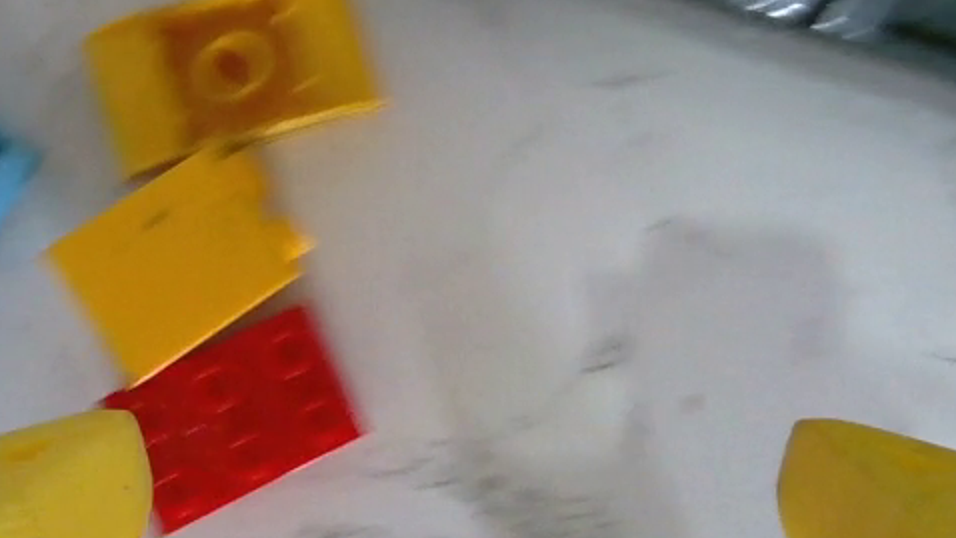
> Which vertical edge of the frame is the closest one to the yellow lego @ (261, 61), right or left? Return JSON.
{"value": "left"}
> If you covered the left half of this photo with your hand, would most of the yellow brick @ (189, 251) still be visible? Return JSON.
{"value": "no"}
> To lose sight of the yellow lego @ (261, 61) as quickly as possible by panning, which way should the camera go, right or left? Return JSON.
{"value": "right"}
